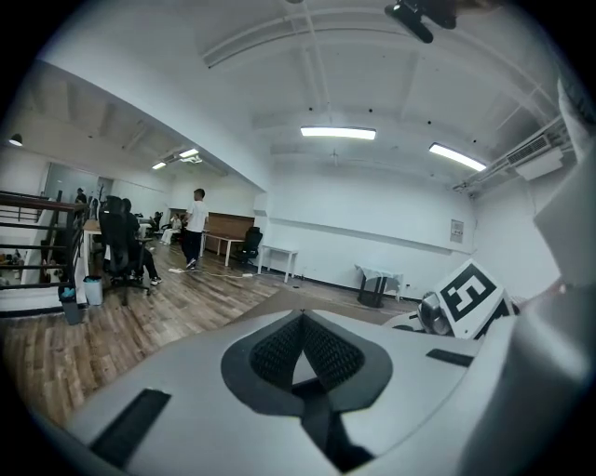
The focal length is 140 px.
Operator: Which is further off, the spot at 221,202 or the spot at 291,265? Tell me briefly.
Robot: The spot at 221,202.
Operator: Find the distance between the spot at 274,277 and the camera. Round it. Tell me briefly.
Robot: 3.6 meters from the camera.
Operator: Tell me which of the spot at 223,270 and the spot at 300,213 is more distant from the lens. Answer in a sentence.
Robot: The farther one is the spot at 300,213.
Operator: Guess how far the spot at 418,243 is from the lens. Round it. Tell me briefly.
Robot: 3.1 meters from the camera.
